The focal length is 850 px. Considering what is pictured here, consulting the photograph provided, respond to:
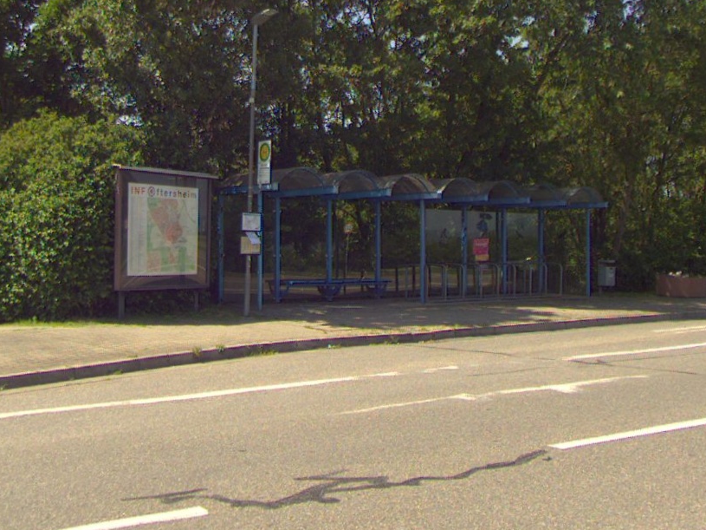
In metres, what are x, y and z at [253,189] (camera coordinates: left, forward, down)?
(1.99, 16.77, -1.43)

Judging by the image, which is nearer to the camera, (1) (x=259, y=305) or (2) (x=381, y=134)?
(1) (x=259, y=305)

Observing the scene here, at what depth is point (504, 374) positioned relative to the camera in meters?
9.64

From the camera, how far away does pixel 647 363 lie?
10.9 meters

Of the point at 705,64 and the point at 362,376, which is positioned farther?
the point at 705,64

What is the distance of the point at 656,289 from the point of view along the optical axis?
24.0 m

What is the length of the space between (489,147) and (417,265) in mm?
4976

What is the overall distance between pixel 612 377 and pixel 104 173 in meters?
8.56

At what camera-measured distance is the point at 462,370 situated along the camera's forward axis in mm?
9983

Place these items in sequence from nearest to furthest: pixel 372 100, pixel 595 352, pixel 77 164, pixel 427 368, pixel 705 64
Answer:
pixel 427 368
pixel 595 352
pixel 77 164
pixel 705 64
pixel 372 100

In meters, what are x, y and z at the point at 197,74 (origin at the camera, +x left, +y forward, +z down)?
(3.11, 16.61, -3.64)

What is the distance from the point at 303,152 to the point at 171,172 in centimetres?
586

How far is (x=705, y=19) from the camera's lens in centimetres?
2285

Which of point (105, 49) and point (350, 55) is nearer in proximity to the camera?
point (105, 49)

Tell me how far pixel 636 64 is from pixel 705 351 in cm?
1593

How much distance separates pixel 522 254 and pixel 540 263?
2899 mm

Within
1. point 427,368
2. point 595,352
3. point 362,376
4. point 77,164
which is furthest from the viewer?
point 77,164

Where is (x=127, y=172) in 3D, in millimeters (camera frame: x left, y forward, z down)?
(3892, 14305, -1525)

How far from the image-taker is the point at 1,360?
30.6ft

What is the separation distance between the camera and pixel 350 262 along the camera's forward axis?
855 inches

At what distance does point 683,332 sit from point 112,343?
9.25 m

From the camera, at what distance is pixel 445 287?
2266 centimetres

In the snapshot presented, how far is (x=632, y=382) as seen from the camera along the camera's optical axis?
9.24 metres
